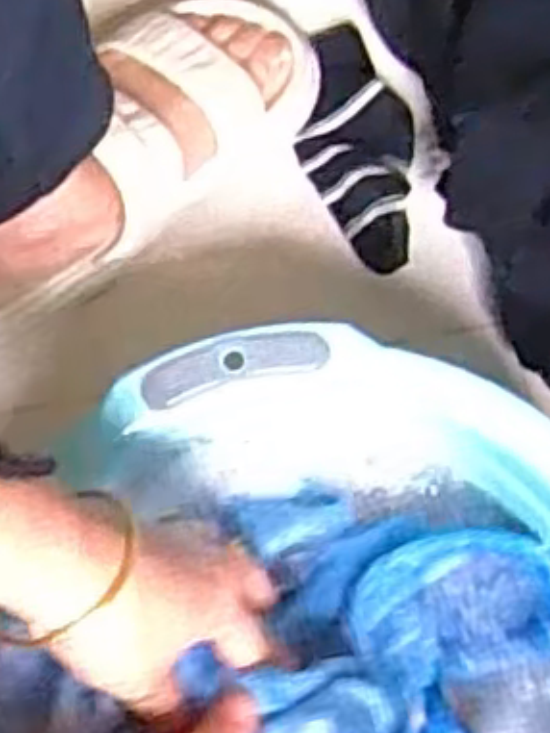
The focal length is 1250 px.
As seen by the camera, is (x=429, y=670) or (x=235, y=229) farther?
(x=235, y=229)

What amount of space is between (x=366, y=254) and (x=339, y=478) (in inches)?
5.23

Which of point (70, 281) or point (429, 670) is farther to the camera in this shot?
point (70, 281)

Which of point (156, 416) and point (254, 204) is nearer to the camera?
point (156, 416)

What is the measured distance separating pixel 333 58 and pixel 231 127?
0.080 metres

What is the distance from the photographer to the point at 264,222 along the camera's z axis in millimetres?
666

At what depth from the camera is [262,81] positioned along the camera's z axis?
2.121ft

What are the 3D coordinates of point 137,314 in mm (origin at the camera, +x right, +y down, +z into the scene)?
(-73, -28, 669)

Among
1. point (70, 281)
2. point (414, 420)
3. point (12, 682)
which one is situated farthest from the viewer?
point (70, 281)

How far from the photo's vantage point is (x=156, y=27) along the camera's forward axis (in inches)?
25.36

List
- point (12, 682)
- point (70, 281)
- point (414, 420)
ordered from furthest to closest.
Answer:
point (70, 281), point (414, 420), point (12, 682)

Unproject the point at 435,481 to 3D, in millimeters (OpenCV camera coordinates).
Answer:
(76, 54, 595)

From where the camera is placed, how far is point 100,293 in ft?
2.176

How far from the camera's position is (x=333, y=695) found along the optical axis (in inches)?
19.71

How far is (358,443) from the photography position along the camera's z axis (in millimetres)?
585

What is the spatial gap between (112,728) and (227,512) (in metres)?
0.110

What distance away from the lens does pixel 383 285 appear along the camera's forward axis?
671 mm

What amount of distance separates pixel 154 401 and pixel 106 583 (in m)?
0.132

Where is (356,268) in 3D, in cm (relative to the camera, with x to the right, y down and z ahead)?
(4.4, -5.3, 67.4)

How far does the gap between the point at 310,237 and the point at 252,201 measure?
0.122ft

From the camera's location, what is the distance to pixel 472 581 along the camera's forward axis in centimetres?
58.6

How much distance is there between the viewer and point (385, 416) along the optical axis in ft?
1.864

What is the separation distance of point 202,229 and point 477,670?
259 millimetres
